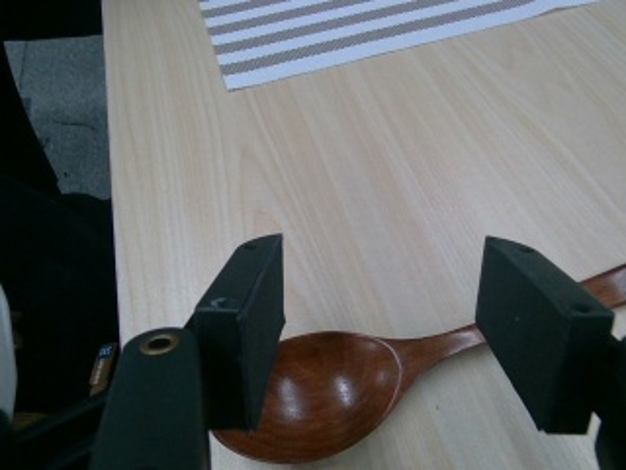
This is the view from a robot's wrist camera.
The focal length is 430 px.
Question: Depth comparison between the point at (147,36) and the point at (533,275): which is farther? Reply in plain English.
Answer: The point at (147,36).

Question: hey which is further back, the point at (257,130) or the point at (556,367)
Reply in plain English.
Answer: The point at (257,130), I'd say.

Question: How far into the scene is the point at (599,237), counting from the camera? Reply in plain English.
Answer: Depth: 181mm.

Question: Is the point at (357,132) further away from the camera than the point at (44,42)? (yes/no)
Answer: no

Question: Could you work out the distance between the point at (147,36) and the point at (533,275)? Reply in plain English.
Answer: 296mm or so.

